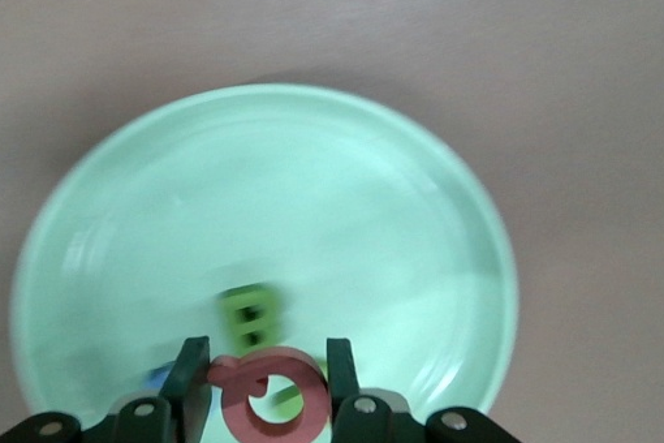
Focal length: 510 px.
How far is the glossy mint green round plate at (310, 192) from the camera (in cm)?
19.1
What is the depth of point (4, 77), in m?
0.193
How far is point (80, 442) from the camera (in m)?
0.109
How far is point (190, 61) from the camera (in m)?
0.197
